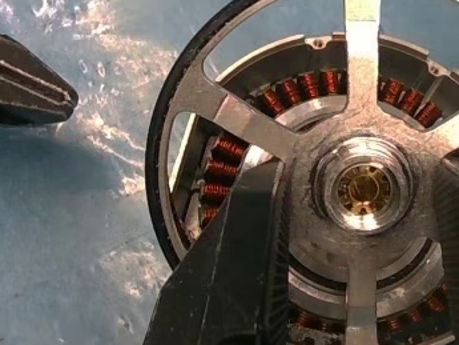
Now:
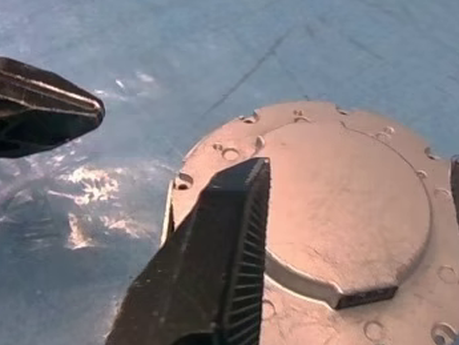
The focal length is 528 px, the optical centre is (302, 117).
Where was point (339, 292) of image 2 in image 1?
moved
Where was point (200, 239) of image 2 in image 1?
on the gripper
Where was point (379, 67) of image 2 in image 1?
out of view
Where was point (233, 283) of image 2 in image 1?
on the gripper
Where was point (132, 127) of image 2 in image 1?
[151, 1]
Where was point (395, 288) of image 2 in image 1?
moved
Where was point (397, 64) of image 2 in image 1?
out of view
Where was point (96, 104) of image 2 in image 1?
moved
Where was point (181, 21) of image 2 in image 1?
out of view
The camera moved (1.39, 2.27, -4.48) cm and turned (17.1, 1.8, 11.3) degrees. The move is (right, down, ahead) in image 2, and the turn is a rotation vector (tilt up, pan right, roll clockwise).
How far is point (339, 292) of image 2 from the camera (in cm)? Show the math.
Same point in image 1: it moved, so can't triangulate
Estimated depth ≈ 12.9 cm
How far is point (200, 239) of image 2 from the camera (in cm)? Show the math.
Same point in image 1: it moves with the camera, so can't triangulate
Estimated depth ≈ 7.5 cm
